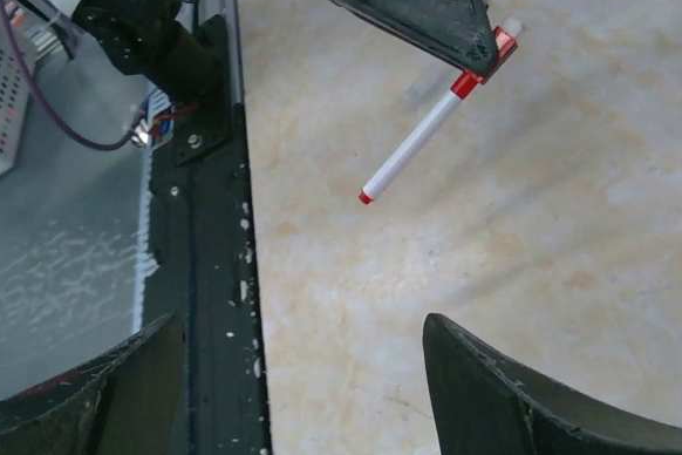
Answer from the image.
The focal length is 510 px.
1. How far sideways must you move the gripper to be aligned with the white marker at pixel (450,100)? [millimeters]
Looks like 66 mm right.
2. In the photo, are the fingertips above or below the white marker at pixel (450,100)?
The fingertips appear below the white marker at pixel (450,100) in the photo.
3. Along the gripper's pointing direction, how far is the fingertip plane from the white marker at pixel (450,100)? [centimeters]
Close to 12.7 cm.
